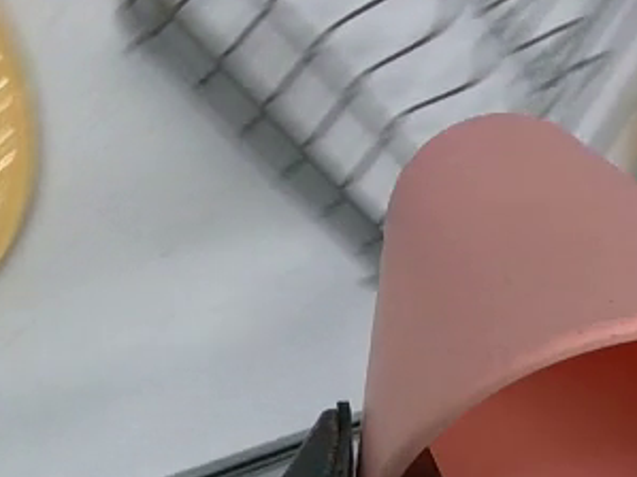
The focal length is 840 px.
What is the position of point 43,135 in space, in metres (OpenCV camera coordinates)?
(-0.125, -0.046, 0.406)

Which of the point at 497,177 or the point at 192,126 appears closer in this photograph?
the point at 497,177

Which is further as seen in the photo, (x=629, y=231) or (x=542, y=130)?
(x=542, y=130)

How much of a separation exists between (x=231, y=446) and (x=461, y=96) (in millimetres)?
252

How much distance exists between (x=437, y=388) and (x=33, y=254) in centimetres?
33.2

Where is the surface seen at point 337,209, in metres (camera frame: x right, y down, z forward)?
(0.012, -0.016, 0.477)

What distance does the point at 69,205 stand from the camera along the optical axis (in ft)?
1.345

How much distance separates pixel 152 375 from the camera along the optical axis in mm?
425

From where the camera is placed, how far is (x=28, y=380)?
39.8cm

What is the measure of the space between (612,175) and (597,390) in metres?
0.052

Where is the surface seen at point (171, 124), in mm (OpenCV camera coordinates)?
(-72, -56, 435)

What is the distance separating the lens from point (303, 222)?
46.8 centimetres

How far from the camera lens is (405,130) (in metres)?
0.501

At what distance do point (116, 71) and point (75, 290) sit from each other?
0.107 meters

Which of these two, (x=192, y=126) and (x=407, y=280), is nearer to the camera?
(x=407, y=280)

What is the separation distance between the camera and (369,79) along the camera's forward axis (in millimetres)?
490

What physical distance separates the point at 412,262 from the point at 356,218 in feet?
1.079

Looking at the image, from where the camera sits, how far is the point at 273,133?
18.12 inches

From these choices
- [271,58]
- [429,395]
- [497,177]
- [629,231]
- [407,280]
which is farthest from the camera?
[271,58]

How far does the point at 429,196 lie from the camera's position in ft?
0.599

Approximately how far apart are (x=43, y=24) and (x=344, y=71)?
0.158 metres

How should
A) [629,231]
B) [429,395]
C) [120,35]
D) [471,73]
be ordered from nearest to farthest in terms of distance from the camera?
[429,395]
[629,231]
[120,35]
[471,73]

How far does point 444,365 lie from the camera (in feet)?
0.353
